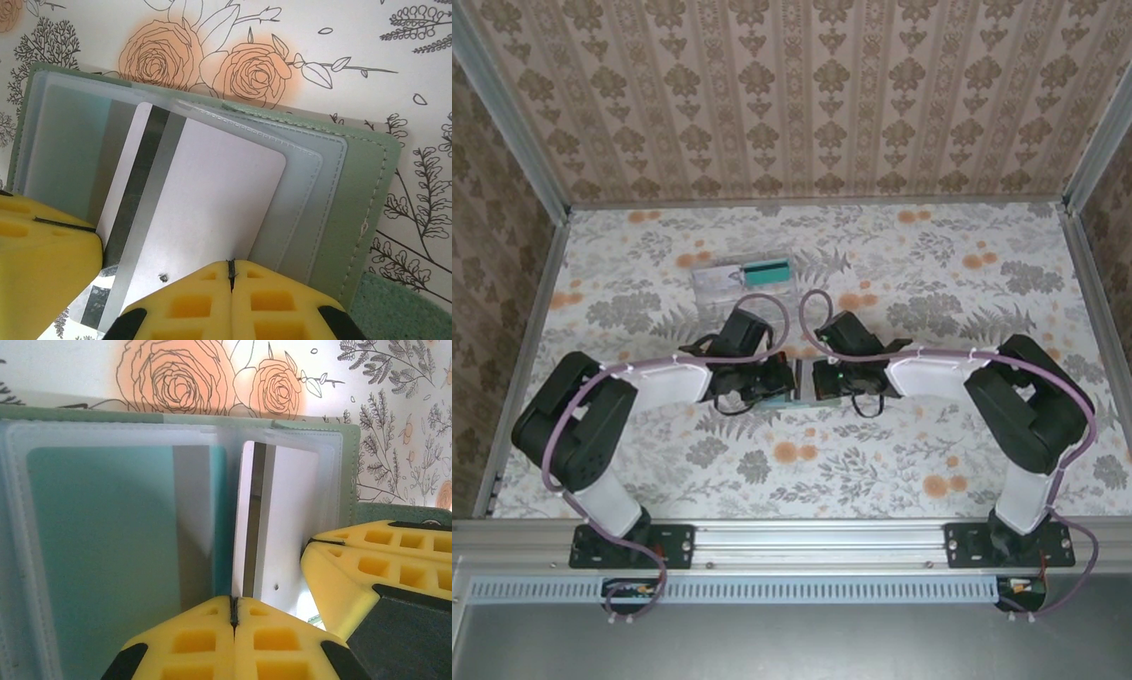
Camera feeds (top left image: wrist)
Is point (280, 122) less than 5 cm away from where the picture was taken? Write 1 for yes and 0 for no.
0
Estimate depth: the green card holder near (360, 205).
That's 8.5 cm.
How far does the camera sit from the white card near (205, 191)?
I'd estimate 9.6 cm.
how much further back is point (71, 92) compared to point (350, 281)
3.3 cm, approximately.
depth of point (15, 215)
The depth is 8.6 cm.
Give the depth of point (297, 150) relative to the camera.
Looks like 9.0 cm.
